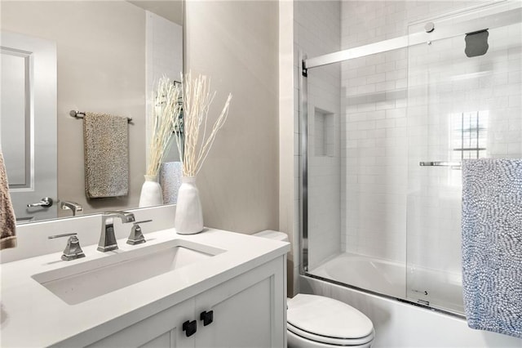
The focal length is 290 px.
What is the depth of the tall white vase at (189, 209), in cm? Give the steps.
Edges: (186, 176), (189, 234)
True size ≈ 24.3 cm
Size in the image = √((189 − 186)² + (234 − 176)²) = 58 px
Depth = focal length × true size ÷ size in the image = 290 × 24.3 ÷ 58 = 121.5 cm
